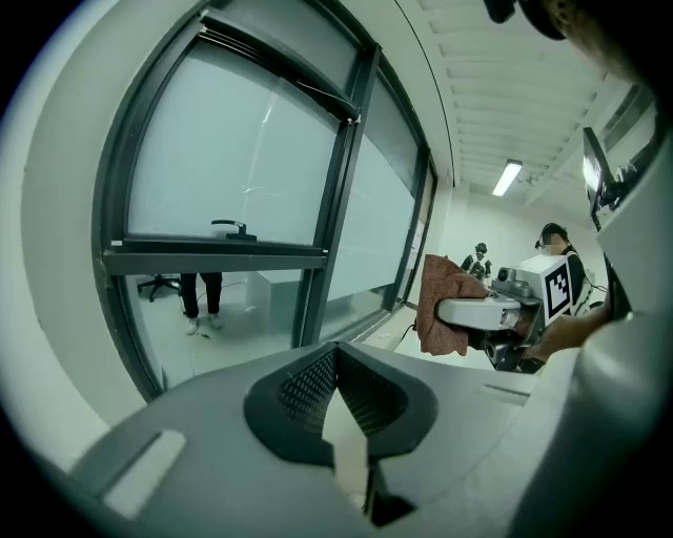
Input: Give the depth of the surface at (442, 228) relative to the camera.
Output: It's about 273.2 cm away.
Input: Estimate the camera's range to the surface at (313, 199).
Output: 77.9 cm.
Input: depth from camera for the surface at (258, 138)
Output: Roughly 47.6 cm from the viewpoint.
Input: How much is the distance from the surface at (432, 331) to the surface at (363, 182)?
Output: Somewhere around 108.0 cm.
Input: How far from the surface at (284, 197) is the surface at (442, 228)?
Output: approx 309.2 cm
Input: Report the point-to-point distance between the surface at (203, 187) and the surface at (258, 138).
Output: Close to 28.2 cm.
Input: The surface at (363, 182) is how far from the camera?
Output: I'd say 101.9 cm.
Input: I'd like the distance from the camera to the surface at (284, 197).
Output: About 65.4 cm from the camera.
